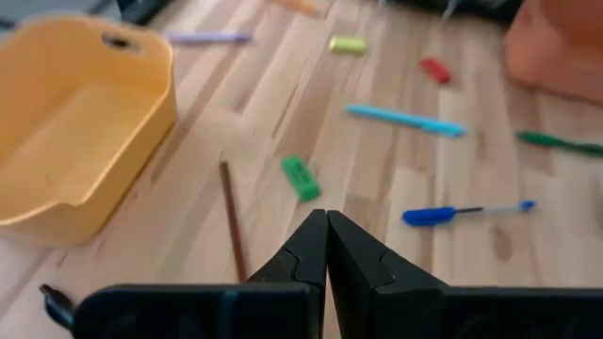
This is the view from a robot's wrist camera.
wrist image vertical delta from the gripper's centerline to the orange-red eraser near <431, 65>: 5 cm up
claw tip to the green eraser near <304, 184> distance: 18 cm
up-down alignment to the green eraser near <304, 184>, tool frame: 6 cm down
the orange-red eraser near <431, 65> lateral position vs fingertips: 16 cm right
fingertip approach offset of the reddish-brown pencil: 18 cm
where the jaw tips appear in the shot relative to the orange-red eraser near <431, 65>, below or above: below
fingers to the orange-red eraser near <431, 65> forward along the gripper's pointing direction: 34 cm
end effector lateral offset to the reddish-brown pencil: 9 cm left
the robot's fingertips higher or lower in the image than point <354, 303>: higher
